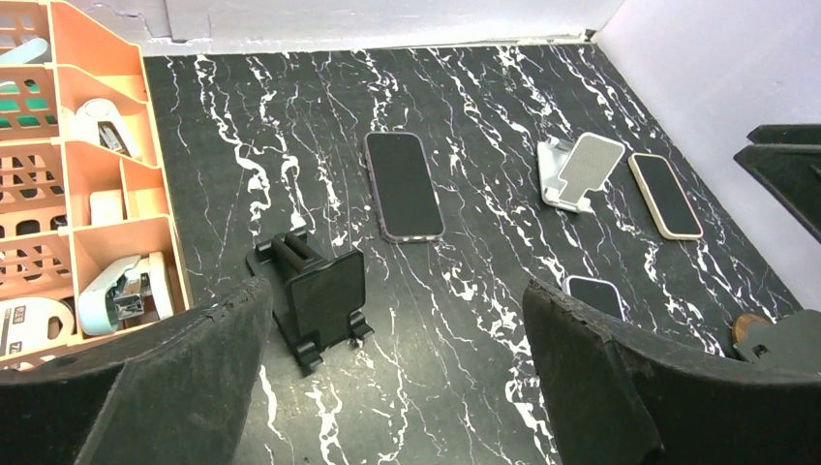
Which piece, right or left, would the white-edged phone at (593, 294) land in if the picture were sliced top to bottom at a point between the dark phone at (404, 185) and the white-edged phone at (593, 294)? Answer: right
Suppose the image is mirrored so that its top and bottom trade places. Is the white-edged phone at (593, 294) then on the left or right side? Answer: right
